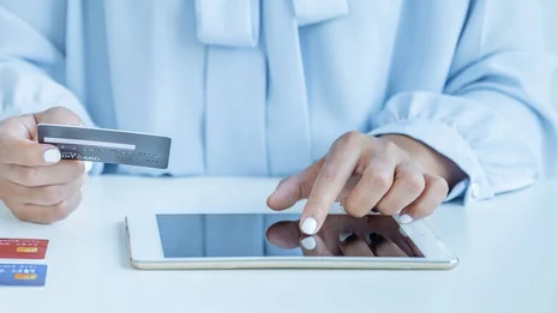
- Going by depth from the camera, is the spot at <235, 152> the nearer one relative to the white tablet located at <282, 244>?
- No.
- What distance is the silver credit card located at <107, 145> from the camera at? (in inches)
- In camera coordinates, the silver credit card located at <107, 145> has a depth of 37.7 inches.
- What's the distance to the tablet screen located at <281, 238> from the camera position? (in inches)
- The depth of the tablet screen located at <281, 238> is 37.6 inches.
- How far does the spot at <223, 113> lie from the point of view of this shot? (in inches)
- The range from the camera to the spot at <223, 113> is 46.7 inches.
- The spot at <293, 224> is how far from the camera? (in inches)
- The depth of the spot at <293, 224> is 38.5 inches.
